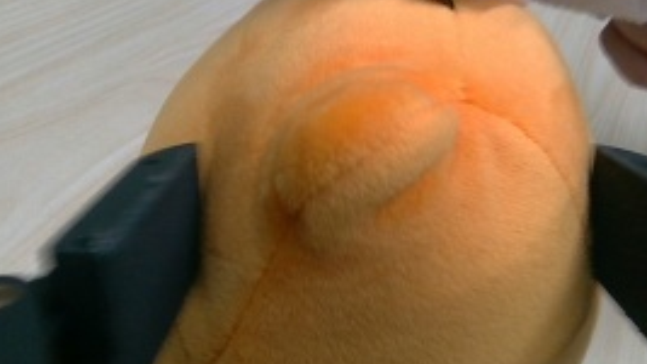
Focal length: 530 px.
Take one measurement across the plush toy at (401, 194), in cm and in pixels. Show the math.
Actual size ≈ 6.3 cm
Opposite edges: (204, 194), (585, 194)
Size in pixels = 585 − 204 = 381 px
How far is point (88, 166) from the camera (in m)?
0.195
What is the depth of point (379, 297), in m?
0.075
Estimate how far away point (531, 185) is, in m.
0.081
